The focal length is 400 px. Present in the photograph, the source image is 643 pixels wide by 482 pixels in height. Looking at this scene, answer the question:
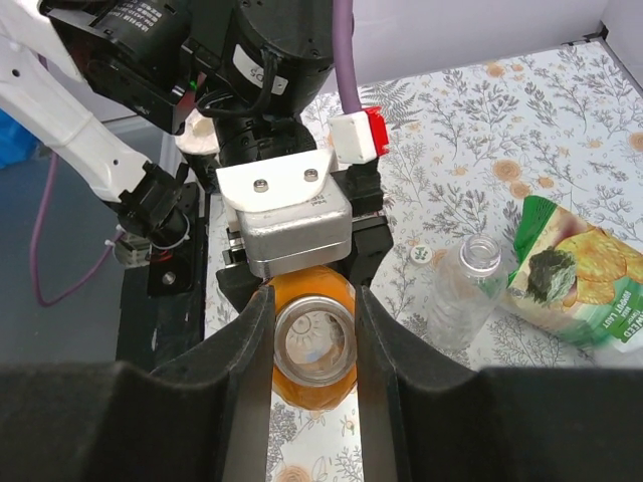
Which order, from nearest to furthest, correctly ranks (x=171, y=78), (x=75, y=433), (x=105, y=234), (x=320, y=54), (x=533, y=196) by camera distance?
(x=75, y=433)
(x=320, y=54)
(x=171, y=78)
(x=533, y=196)
(x=105, y=234)

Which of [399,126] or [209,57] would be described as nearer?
[209,57]

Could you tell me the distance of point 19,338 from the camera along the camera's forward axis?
1.875ft

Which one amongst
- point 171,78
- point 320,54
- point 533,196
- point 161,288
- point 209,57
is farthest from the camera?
point 161,288

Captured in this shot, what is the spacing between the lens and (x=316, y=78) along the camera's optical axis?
0.641 feet

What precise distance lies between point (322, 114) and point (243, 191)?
592mm

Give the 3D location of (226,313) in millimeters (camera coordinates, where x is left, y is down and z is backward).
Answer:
(130, 93, -539)

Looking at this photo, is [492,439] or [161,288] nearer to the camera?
[492,439]

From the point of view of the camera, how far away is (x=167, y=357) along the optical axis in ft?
1.71

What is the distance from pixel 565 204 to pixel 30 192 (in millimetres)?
896

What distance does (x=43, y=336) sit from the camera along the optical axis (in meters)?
0.57

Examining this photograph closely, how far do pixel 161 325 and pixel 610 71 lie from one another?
2.683 ft

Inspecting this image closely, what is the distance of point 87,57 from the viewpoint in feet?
0.76

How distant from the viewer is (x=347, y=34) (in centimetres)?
13.9

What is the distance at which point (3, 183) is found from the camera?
0.75m

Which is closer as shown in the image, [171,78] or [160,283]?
[171,78]

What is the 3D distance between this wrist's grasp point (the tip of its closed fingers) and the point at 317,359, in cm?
2.9

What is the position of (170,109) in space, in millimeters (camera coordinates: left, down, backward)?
(92, -82, -239)

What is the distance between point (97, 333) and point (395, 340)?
58.1cm

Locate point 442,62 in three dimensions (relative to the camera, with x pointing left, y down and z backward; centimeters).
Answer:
(-23.4, -35.4, -75.9)

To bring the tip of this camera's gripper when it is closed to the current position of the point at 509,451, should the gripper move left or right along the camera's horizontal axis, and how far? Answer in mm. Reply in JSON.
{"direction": "right", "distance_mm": 16}

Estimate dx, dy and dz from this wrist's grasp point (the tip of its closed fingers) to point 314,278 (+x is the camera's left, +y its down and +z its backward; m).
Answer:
(0.002, -0.005, -0.017)

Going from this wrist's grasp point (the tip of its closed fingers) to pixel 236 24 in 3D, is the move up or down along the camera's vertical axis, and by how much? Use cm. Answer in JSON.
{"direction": "up", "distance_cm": 11.9}

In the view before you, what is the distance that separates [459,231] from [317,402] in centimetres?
43.6

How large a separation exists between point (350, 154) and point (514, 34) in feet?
2.49

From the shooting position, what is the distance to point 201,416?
5.0 centimetres

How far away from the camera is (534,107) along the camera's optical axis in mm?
636
